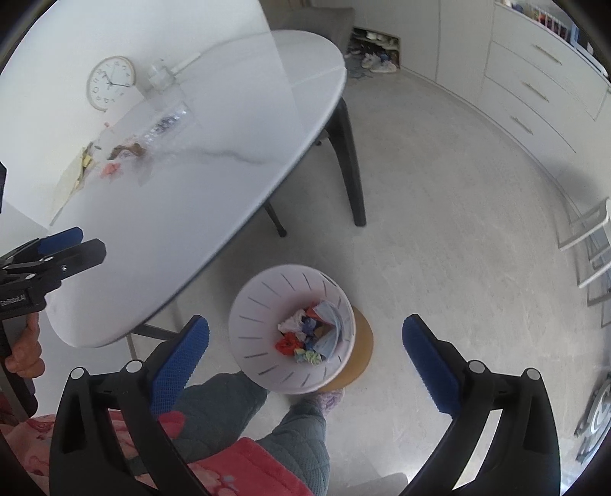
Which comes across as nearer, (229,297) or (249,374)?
(249,374)

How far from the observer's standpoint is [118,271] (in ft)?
0.94

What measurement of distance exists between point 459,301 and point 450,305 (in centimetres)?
4.9

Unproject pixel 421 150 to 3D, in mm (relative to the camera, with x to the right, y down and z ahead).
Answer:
(662, -570, 1131)

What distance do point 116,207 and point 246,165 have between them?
308 mm

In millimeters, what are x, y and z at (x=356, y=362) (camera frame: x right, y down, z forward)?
(180, 386, 742)

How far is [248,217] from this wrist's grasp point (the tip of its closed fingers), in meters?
0.17

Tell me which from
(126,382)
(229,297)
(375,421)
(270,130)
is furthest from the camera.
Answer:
(229,297)

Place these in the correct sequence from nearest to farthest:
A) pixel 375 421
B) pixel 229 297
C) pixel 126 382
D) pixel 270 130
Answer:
pixel 126 382, pixel 270 130, pixel 375 421, pixel 229 297

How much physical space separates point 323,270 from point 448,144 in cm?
106.6

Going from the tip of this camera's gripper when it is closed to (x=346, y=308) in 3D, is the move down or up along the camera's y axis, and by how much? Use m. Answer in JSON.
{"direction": "down", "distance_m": 0.076}

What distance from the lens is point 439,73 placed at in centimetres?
120.7

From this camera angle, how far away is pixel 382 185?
109.7cm

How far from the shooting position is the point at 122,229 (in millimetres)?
321

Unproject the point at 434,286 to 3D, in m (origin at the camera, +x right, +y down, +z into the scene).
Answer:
(0.541, 0.145, 0.868)

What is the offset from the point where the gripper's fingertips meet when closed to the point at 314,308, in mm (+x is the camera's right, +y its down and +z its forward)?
(25, 111, 471)

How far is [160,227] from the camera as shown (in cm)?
29.1

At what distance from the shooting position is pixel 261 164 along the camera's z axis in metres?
0.29

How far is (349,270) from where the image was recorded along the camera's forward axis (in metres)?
0.98

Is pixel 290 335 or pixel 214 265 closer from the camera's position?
pixel 290 335

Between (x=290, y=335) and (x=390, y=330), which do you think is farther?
(x=390, y=330)

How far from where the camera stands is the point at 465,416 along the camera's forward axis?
4.2 cm

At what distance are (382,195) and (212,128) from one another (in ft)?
2.96

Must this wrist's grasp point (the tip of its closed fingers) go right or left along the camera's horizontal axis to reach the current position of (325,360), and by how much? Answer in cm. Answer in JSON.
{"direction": "right", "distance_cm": 5.3}

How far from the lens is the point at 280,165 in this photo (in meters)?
0.28

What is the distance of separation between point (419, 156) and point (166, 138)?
121.3 centimetres

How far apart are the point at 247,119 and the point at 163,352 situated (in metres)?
0.37
